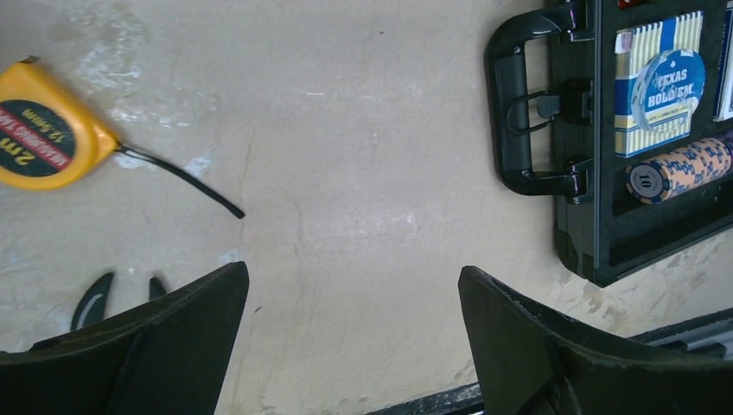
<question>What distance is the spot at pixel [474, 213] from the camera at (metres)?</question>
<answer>0.326</answer>
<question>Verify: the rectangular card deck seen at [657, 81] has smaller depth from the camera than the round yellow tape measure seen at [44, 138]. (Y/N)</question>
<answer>N</answer>
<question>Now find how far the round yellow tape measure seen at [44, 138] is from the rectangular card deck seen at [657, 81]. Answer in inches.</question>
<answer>15.2</answer>
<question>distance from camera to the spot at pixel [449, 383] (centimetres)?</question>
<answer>38.2</answer>
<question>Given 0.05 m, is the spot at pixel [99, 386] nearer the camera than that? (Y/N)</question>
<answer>N</answer>
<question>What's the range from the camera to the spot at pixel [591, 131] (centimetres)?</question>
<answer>27.7</answer>
